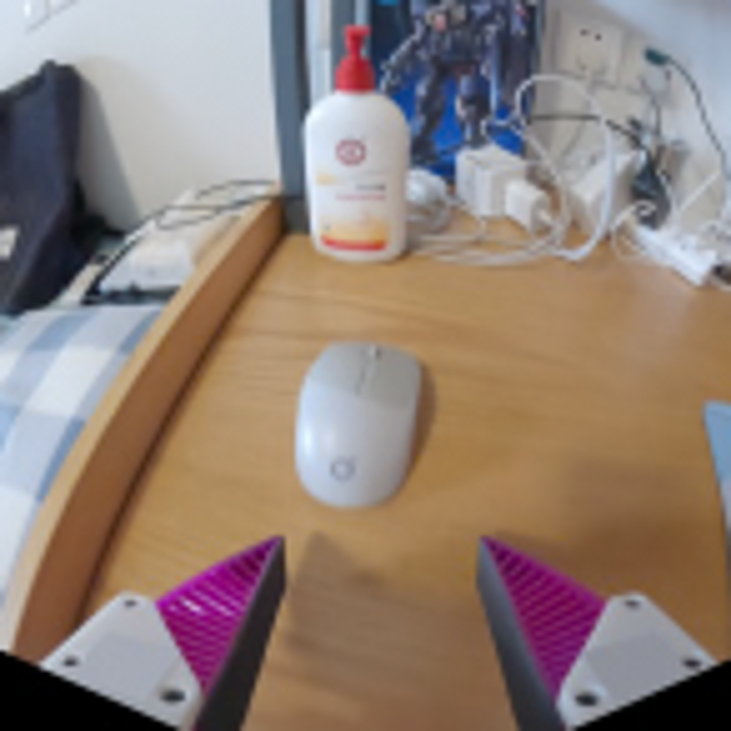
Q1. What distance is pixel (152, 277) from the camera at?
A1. 0.518 m

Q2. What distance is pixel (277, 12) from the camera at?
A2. 0.257 m

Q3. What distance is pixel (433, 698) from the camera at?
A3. 0.154 m

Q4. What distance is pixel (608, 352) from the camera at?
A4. 0.303 m

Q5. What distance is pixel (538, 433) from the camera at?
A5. 0.256 m

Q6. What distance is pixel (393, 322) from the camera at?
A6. 0.327 m

